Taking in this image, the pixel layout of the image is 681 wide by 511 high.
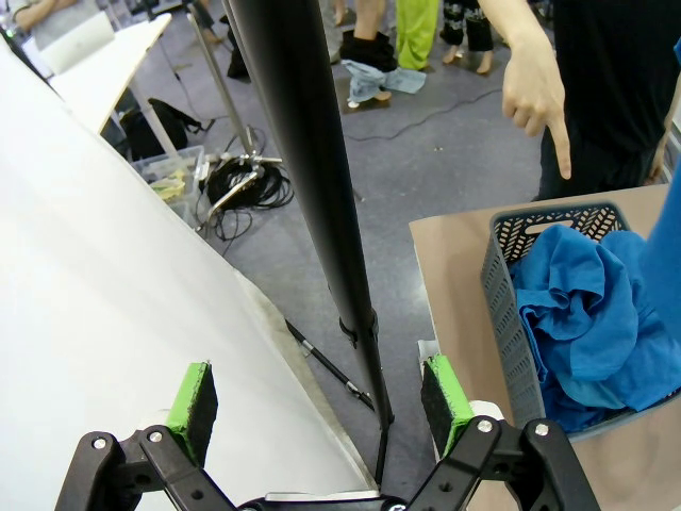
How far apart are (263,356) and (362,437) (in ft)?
1.618

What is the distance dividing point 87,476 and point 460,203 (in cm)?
177.1

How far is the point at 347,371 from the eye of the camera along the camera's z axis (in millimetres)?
1417

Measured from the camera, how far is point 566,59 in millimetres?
643

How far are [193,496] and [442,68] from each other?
2614mm

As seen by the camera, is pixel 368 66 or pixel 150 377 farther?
pixel 368 66

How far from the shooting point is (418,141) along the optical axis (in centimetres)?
191.4

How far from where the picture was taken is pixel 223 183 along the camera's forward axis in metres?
1.895

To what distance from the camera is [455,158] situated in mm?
1827

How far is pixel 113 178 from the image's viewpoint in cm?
80.9

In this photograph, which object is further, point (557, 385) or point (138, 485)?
point (557, 385)

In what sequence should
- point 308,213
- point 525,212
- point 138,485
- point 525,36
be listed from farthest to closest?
point 525,212 → point 525,36 → point 308,213 → point 138,485

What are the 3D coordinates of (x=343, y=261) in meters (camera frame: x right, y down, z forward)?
(0.005, -0.001, 0.206)

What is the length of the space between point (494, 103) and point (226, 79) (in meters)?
1.808

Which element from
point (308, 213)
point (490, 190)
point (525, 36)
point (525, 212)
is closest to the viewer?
point (308, 213)

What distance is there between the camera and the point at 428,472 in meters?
1.196

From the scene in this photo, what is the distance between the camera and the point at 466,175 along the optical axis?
1766mm

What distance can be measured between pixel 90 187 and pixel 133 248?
0.495 feet

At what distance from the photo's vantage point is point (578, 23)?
1.811ft

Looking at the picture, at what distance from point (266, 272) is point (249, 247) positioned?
16.4 cm

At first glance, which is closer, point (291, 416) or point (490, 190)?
point (291, 416)

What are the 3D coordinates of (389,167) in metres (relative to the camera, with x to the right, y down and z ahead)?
(0.278, -0.467, 1.851)

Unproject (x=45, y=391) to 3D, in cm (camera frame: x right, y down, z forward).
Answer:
(-25.1, 11.2, 25.6)
